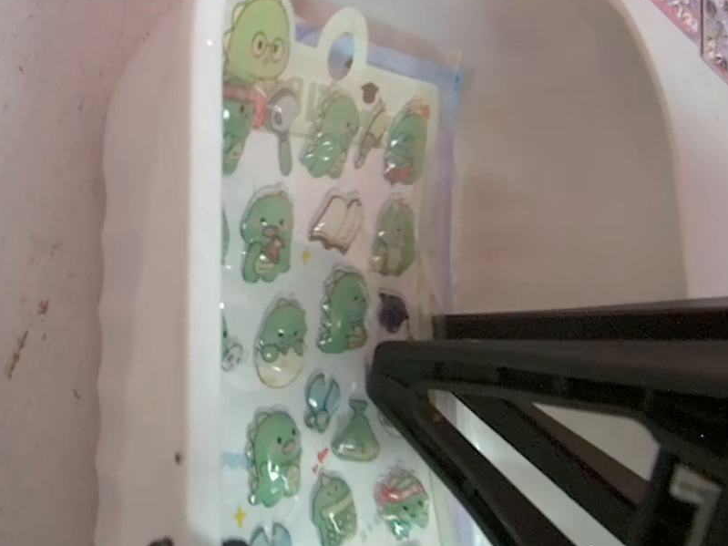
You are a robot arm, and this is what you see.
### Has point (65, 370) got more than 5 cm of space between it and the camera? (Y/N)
Y

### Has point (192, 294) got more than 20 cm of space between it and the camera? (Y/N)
N

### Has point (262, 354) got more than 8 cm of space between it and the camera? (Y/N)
Y

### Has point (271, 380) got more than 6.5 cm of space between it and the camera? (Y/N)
Y

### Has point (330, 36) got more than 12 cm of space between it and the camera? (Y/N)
Y

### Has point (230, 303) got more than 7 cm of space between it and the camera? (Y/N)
Y

